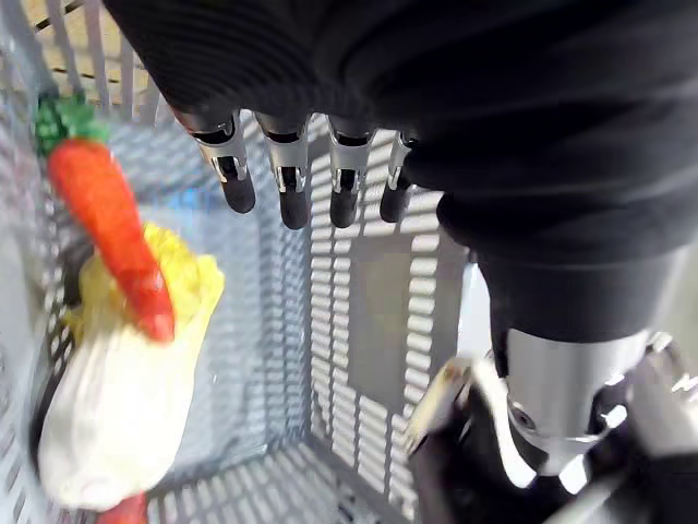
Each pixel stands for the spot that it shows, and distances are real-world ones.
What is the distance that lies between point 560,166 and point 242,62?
0.08 m

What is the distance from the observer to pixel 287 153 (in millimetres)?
155

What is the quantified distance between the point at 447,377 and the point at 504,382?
0.04 m

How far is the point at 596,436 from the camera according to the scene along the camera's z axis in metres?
0.09

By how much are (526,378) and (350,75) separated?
87mm

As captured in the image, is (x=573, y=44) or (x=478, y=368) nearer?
(x=573, y=44)

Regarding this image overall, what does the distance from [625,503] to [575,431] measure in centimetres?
3.1

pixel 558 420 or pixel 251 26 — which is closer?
pixel 251 26

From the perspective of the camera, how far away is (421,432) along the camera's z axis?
0.13m

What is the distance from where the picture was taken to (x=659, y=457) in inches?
3.81

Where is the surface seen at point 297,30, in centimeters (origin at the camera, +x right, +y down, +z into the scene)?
(-1.1, -4.5, 6.0)

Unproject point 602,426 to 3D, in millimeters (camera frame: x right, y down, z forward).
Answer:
(67, 42, 91)

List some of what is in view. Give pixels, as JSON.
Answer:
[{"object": "carrot", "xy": [109, 217]}, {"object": "yellow-white vegetable", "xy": [109, 414]}]

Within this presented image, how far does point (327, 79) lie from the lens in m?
0.07

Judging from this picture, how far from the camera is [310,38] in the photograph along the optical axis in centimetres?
6.0

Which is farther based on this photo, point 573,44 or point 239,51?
point 239,51

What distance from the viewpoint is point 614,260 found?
0.06m

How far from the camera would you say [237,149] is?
0.15m
